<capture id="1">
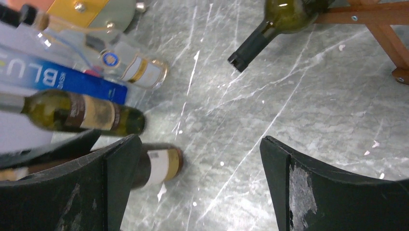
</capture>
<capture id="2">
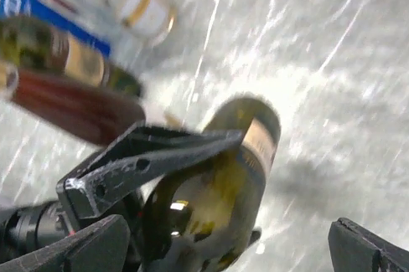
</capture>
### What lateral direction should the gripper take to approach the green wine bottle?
Left.

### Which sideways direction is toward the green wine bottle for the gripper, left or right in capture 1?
Left.

